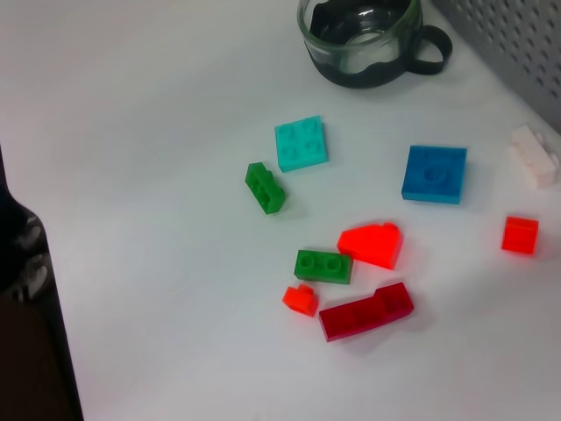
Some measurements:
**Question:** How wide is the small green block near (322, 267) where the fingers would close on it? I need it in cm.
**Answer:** 1.7 centimeters.

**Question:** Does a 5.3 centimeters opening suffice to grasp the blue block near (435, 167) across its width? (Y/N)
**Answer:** Y.

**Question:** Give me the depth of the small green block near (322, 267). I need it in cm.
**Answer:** 30.5 centimeters.

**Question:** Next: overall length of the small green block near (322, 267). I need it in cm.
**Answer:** 3.2 centimeters.

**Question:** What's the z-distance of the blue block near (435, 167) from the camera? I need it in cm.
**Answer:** 30.8 centimeters.

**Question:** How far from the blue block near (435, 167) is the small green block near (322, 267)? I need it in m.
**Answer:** 0.087 meters.

